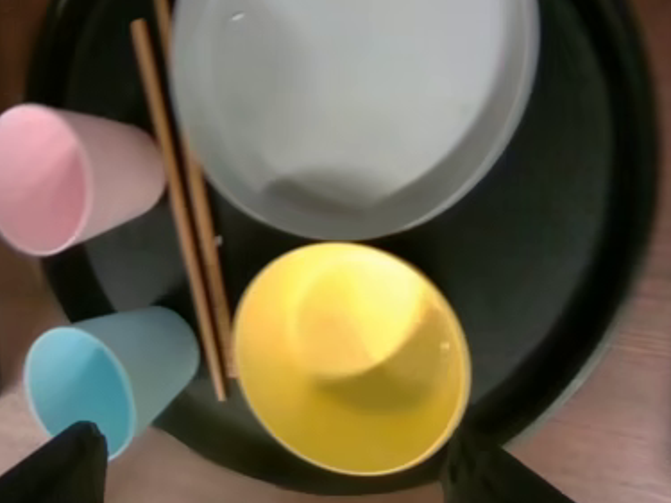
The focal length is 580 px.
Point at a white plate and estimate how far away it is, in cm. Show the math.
Pixel: (356, 34)
Edge pixels: (174, 80), (532, 80)
Size in pixels = 532 - 174 = 358 px
Actual size ≈ 18.6 cm
Depth = focal length · actual size / size in pixels = 580 · 18.6 / 358 = 30.1 cm
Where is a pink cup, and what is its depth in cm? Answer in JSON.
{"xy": [63, 170], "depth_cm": 33.5}
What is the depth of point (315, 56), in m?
0.310
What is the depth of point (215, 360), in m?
0.366
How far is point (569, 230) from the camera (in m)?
0.276
